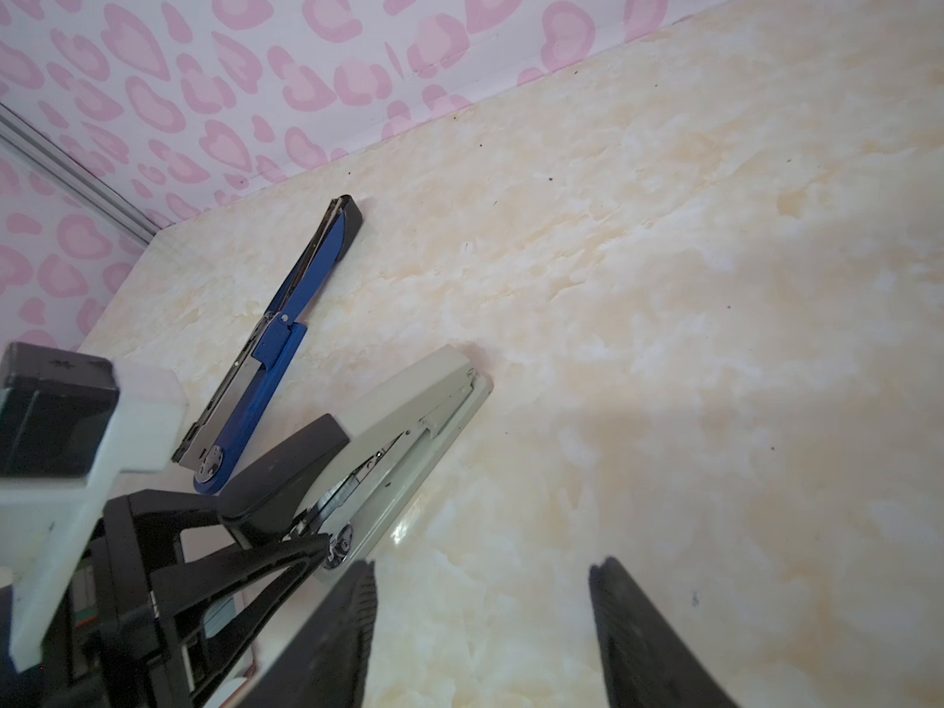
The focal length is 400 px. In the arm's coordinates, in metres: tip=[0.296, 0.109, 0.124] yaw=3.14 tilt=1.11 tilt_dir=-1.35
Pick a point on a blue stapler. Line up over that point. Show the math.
Blue stapler: at (218, 436)
Spot straight below the gripper: (581, 610)
Gap right in the image ≈ -0.273 m
Gap up in the image ≈ 0.123 m
Image right, in the arm's axes = (cos(yaw), sin(yaw)) = (cos(3.14), sin(3.14)) = (-1.000, 0.002)
Image up, in the arm's axes = (-sin(yaw), cos(yaw)) = (-0.002, -1.000)
Move = gap right × image right + gap up × image up = -0.273 × (-1.000, 0.002) + 0.123 × (-0.002, -1.000) = (0.273, -0.124) m
Target = tip + move = (0.296, 0.109) + (0.273, -0.124) = (0.569, -0.015) m
Distance to move = √(0.273² + (-0.124)²) = 0.300 m
Lined up already (within 0.02 m)? 0.300 ≥ 0.02, so no
